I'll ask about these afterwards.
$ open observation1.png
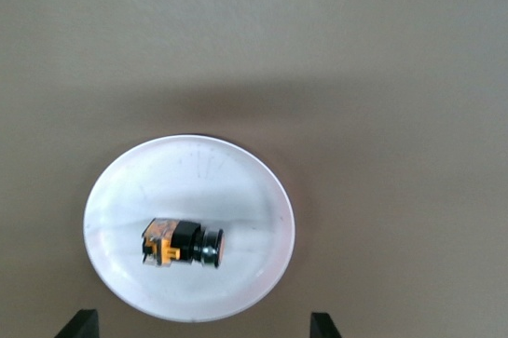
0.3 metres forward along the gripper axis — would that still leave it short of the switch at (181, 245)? no
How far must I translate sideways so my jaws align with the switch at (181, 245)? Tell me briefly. About 0.030 metres to the left, I think.
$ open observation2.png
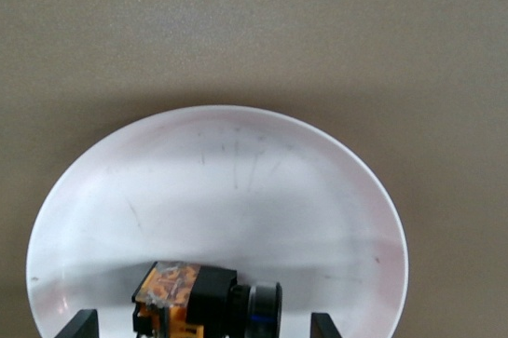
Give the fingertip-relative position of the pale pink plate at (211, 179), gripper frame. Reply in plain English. About 0.001 metres to the right, 0.063 metres up and 0.019 metres forward.
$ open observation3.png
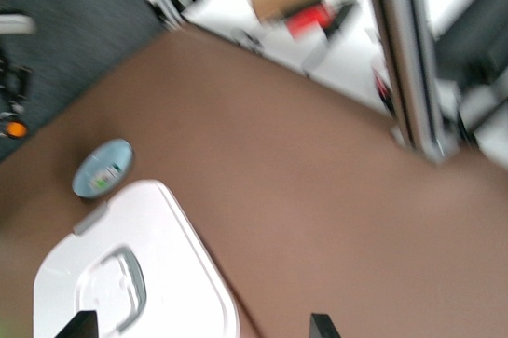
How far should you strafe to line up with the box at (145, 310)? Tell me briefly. Looks like 0.078 metres to the left.
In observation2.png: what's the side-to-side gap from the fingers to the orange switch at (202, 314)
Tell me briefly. Estimate: 0.002 metres to the left.
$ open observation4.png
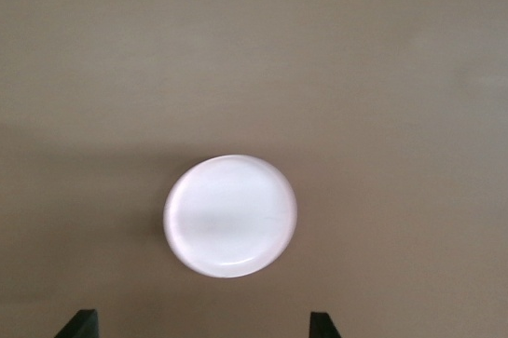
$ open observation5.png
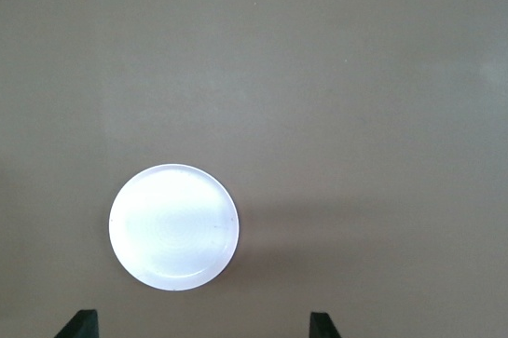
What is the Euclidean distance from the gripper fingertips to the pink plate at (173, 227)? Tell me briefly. approx 0.373 metres
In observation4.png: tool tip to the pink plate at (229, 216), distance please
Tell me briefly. About 0.372 metres.
